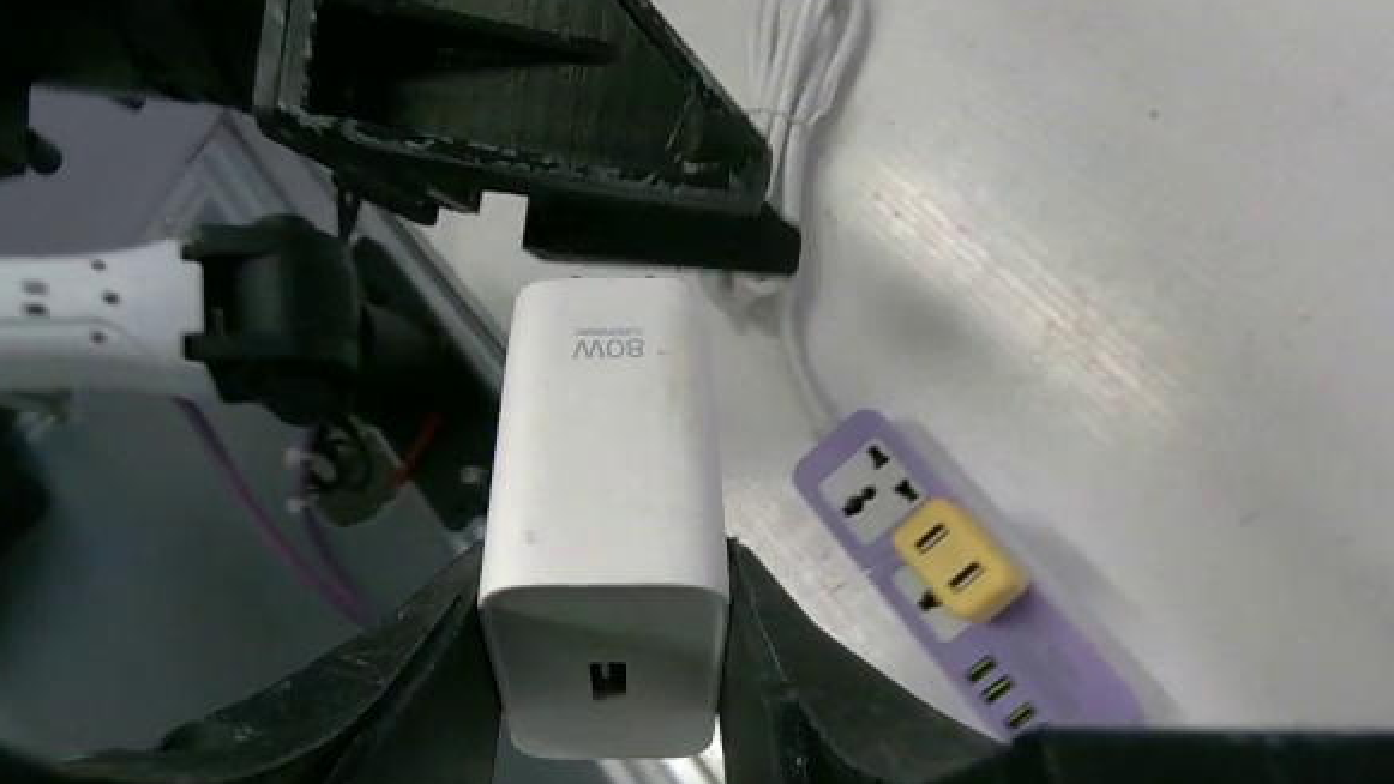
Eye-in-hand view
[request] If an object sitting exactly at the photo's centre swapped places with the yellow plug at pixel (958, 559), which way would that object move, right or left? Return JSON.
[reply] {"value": "right"}
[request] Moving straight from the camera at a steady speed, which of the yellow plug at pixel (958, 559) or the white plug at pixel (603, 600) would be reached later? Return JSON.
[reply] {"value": "the yellow plug"}
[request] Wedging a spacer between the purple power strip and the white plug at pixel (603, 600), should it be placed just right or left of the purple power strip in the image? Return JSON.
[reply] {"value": "left"}
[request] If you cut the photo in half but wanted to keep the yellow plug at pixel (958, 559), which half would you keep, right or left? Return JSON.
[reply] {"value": "right"}
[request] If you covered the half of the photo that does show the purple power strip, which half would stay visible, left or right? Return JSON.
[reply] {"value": "left"}
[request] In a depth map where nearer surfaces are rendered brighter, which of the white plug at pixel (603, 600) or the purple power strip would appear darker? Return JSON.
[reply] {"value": "the purple power strip"}
